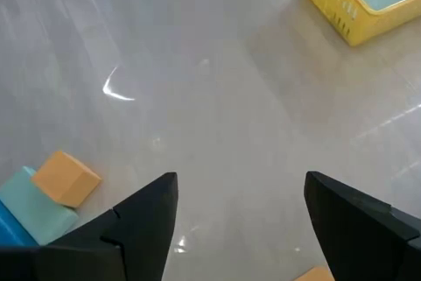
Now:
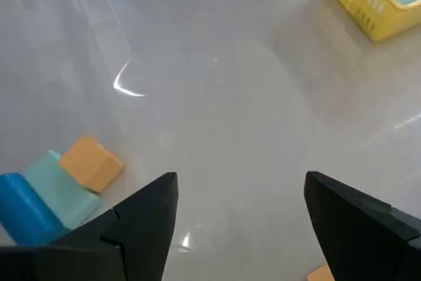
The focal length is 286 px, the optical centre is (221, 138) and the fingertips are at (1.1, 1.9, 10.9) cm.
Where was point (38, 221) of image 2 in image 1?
[11, 239]
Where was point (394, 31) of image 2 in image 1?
[368, 35]
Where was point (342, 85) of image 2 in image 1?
[320, 89]
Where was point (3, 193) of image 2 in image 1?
out of view
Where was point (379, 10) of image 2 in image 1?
[353, 14]
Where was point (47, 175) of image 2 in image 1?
[21, 192]
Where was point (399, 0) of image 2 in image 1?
[372, 5]
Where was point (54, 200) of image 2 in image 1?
[28, 219]
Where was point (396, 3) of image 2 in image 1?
[368, 9]
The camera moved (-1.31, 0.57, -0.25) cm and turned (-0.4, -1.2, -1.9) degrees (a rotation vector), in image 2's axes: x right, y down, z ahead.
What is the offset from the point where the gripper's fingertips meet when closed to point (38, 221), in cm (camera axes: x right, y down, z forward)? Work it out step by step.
Match in image 1: (11, 239)
Lens distortion: small
Without the rotation = (11, 239) rotated by (0.4, 1.2, 1.9) degrees = (17, 228)
Parallax in x = 17 - 38 = -21 px
Pixels from centre = 17 - 221 = -204 px
Depth = (focal length * move right - pixels from centre * move ahead) / parallax = (286 * (-1.31) - (-204) * (-0.25)) / (-21) = (-374.66 - 51) / (-21) = -425.66 / (-21) = 20.3 cm
Right of the camera ~ -13.1 cm
Down from the camera ~ 6.0 cm
Offset = (right, down, depth) - fingertips = (-13.1, 6.0, 20.3) - (1.1, 1.9, 10.9) = (-14.2, 4.1, 9.4) cm
If I closed now, would that point be between the fingertips? no
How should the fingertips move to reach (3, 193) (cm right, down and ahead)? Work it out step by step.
Match in image 1: out of view, so can't triangulate
Depth ~ 20.3 cm
Right of the camera ~ -15.7 cm
Down from the camera ~ 4.0 cm
Offset = (right, down, depth) - fingertips = (-15.7, 4.0, 20.3) - (1.1, 1.9, 10.9) = (-16.8, 2.1, 9.4) cm
If I closed now, would that point be between the fingertips? no
